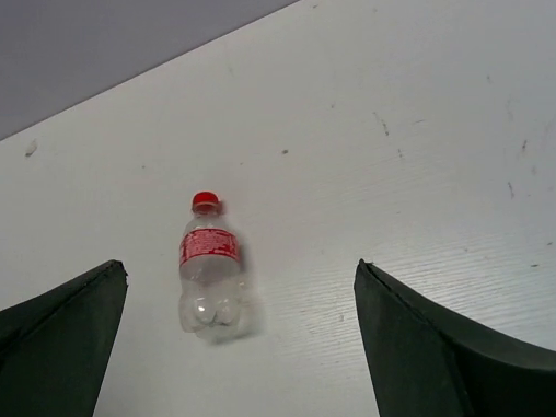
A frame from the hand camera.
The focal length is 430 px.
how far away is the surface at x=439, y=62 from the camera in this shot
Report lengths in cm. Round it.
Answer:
46
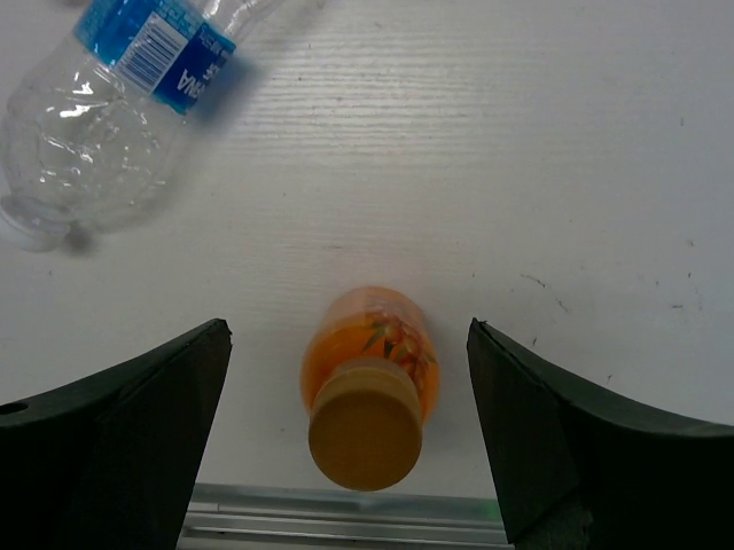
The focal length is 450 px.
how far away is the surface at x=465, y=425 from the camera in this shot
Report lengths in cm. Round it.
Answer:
27
